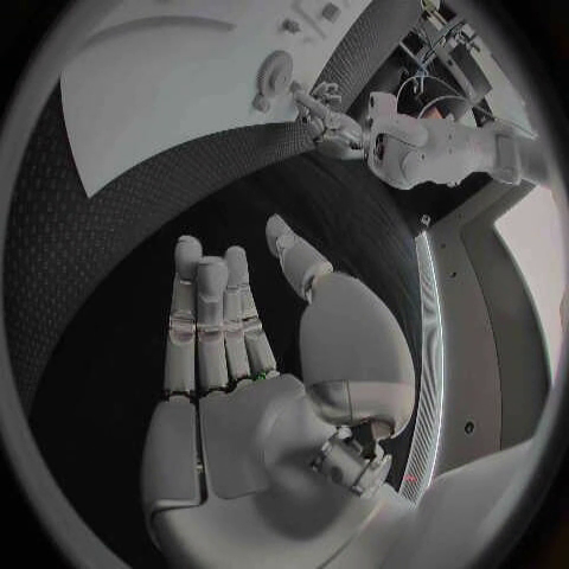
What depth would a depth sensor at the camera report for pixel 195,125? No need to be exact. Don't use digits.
one hundred thirty-nine millimetres

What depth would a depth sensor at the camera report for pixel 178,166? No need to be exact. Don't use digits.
one hundred seventy millimetres

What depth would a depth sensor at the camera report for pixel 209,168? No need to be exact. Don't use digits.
two hundred twenty-seven millimetres

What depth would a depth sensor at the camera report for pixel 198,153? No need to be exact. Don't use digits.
one hundred eighty-three millimetres

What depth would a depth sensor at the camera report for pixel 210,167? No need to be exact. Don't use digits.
two hundred twenty-seven millimetres

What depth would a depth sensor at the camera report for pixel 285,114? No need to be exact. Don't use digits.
two hundred sixty-one millimetres

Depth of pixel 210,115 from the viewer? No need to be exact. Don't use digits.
one hundred forty-five millimetres

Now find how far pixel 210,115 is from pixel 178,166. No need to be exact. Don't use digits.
seventy millimetres

